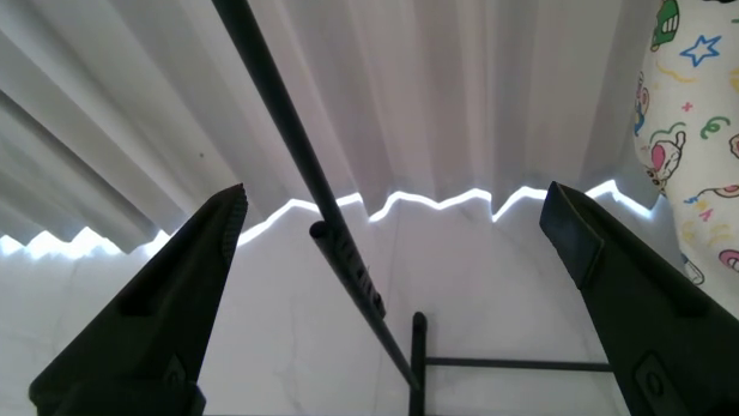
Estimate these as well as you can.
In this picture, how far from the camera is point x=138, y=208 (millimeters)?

Close to 1283 millimeters.

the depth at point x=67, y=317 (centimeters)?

Maybe 133.1 centimeters.

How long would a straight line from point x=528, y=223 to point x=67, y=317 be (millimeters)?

1577 millimeters

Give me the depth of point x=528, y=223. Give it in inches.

Depth: 46.0 inches.

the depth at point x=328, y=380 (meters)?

Point x=328, y=380 sits about 1.058 meters away.

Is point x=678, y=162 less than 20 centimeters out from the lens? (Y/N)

N

